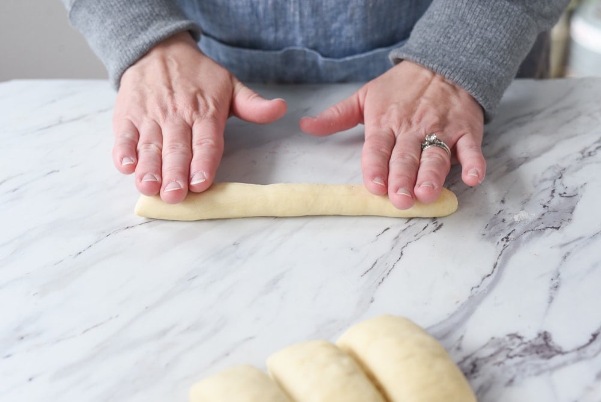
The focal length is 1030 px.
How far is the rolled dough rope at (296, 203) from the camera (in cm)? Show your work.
Edge pixels: (136, 201), (456, 199)
Actual size ≈ 20.7 cm
Size in pixels = √((456 − 136)² + (201 − 199)²) = 320 px
Depth = focal length × actual size ÷ size in pixels = 1030 × 20.7 ÷ 320 = 66.6 cm
